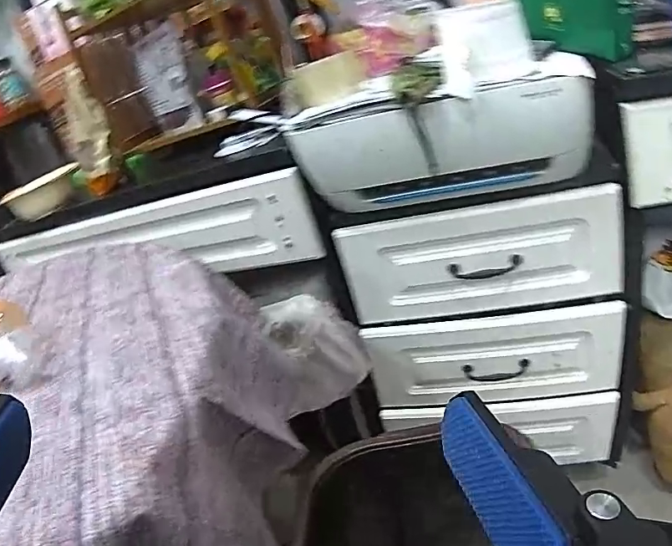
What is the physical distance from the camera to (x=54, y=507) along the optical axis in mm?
244

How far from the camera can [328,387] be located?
2.863ft

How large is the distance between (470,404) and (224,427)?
0.276 metres

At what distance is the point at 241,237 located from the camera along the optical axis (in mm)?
807

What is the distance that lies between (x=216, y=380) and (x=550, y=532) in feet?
1.030

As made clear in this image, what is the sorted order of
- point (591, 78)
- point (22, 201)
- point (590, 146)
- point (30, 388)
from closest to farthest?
point (30, 388) → point (591, 78) → point (590, 146) → point (22, 201)

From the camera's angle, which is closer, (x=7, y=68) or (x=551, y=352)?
(x=551, y=352)

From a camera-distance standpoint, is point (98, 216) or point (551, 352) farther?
point (98, 216)

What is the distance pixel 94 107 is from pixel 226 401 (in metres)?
0.705

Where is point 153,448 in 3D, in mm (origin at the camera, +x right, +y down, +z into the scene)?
(-105, 106, 279)

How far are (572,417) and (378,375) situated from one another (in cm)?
35.7

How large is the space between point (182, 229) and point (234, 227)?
0.098 m

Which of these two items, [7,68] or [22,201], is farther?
[7,68]

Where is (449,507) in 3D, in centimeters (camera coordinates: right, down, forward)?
(12.6, 24.0, 48.8)

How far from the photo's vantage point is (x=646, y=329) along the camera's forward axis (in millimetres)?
840

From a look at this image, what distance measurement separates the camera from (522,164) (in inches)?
24.84

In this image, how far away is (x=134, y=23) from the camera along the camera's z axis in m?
0.904

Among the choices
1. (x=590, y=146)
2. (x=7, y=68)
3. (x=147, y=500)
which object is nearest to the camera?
(x=147, y=500)

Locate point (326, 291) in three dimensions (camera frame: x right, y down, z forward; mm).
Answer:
(-15, 30, 840)

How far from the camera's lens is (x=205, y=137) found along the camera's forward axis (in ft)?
3.202

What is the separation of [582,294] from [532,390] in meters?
0.187

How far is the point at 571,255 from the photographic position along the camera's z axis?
2.261 ft

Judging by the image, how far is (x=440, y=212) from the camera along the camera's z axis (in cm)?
71.0
